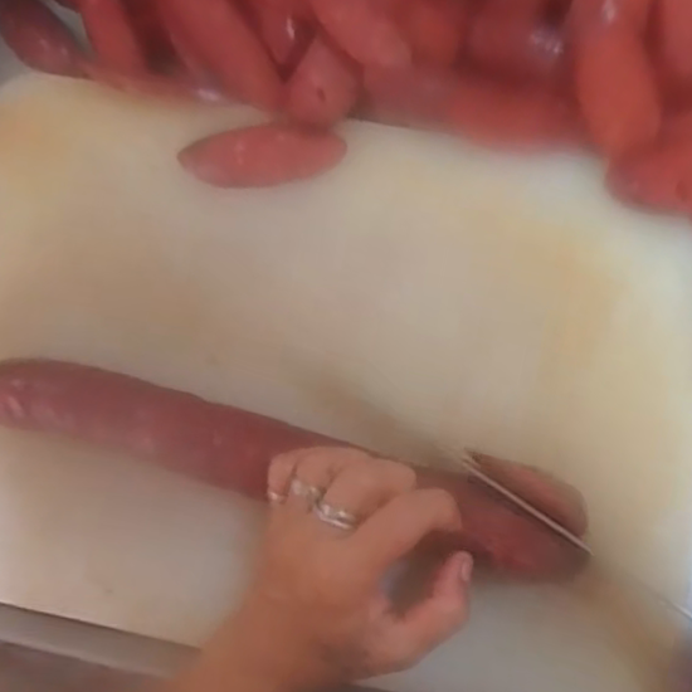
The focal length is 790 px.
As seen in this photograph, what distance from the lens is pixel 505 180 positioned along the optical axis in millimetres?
433

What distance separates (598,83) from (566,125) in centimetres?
2.7

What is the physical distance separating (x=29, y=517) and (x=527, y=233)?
0.312 metres

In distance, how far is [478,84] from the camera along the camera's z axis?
1.428 ft

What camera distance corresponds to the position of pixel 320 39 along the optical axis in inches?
17.68

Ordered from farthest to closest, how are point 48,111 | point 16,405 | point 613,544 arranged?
point 48,111, point 16,405, point 613,544

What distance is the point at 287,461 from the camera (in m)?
0.362

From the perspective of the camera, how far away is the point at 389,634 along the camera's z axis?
0.346 m

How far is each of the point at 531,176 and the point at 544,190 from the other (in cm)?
1.0

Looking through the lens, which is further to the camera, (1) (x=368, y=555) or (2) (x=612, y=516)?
(2) (x=612, y=516)

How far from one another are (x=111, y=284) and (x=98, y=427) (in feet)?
0.290

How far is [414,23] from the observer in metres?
0.434

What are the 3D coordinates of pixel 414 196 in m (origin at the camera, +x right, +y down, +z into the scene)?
(0.040, -0.081, 0.438)

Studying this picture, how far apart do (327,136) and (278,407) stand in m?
0.156

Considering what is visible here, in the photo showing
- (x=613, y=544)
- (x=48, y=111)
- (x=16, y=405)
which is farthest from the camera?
(x=48, y=111)

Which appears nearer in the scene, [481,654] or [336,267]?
[481,654]

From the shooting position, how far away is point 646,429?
399 mm

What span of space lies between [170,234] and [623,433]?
27.7 cm

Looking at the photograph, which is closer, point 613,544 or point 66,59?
point 613,544

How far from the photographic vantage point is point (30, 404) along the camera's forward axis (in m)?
0.431

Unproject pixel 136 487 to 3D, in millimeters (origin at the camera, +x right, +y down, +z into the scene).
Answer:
(-108, 76, 445)

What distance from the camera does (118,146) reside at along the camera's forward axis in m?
0.490

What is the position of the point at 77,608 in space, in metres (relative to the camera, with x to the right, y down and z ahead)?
(-0.139, 0.140, 0.444)
